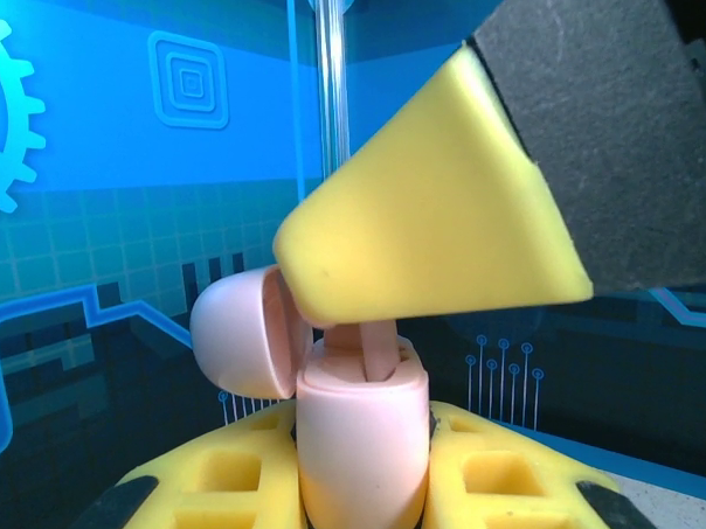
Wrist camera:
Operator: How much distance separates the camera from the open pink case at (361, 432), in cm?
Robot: 6.4
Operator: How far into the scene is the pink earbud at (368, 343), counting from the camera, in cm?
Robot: 7.2
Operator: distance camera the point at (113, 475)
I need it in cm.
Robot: 55.9
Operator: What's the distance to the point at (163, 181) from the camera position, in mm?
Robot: 586
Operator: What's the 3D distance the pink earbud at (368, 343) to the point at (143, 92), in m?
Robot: 0.592
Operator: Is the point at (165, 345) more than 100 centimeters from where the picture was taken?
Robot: nope
